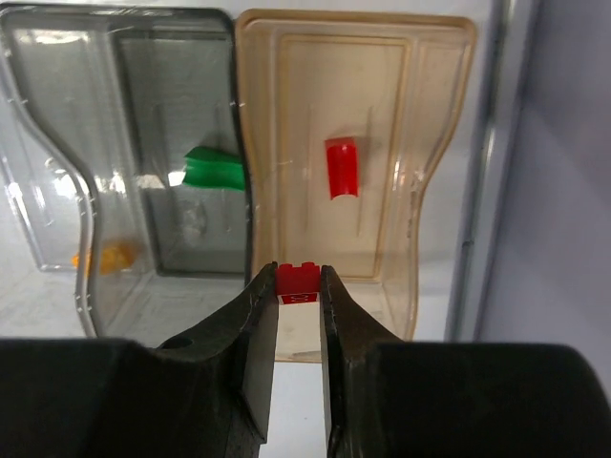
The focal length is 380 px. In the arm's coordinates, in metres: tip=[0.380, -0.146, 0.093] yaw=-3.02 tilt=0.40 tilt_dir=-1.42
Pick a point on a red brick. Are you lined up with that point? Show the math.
Red brick: pixel (297, 276)
Where the gripper would land: (299, 273)
Error right in the image ≈ -0.001 m
Error up in the image ≈ 0.002 m
Image right, in the arm's axes = (cos(yaw), sin(yaw)) = (cos(-3.02), sin(-3.02)) = (-0.993, -0.121)
Image up, in the arm's axes = (-sin(yaw), cos(yaw)) = (0.121, -0.993)
Move = error right * image right + error up * image up = -0.001 * (-0.993, -0.121) + 0.002 * (0.121, -0.993) = (0.001, -0.002) m
Goal = tip + move = (0.380, -0.146) + (0.001, -0.002) = (0.381, -0.148) m
Length of the move = sqrt(0.001^2 + (-0.002)^2) = 0.002 m
Lined up (within 0.02 m)? 0.002 < 0.02, so yes
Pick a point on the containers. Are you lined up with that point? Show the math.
Containers: pixel (239, 95)
Where the gripper would land: (299, 273)
Error right in the image ≈ -0.021 m
Error up in the image ≈ 0.065 m
Image right, in the arm's axes = (cos(yaw), sin(yaw)) = (cos(-3.02), sin(-3.02)) = (-0.993, -0.121)
Image up, in the arm's axes = (-sin(yaw), cos(yaw)) = (0.121, -0.993)
Move = error right * image right + error up * image up = -0.021 * (-0.993, -0.121) + 0.065 * (0.121, -0.993) = (0.029, -0.062) m
Goal = tip + move = (0.380, -0.146) + (0.029, -0.062) = (0.409, -0.208) m
Length of the move = sqrt(0.029^2 + (-0.062)^2) = 0.068 m
Lined up (within 0.02 m)? 0.068 >= 0.02, so no
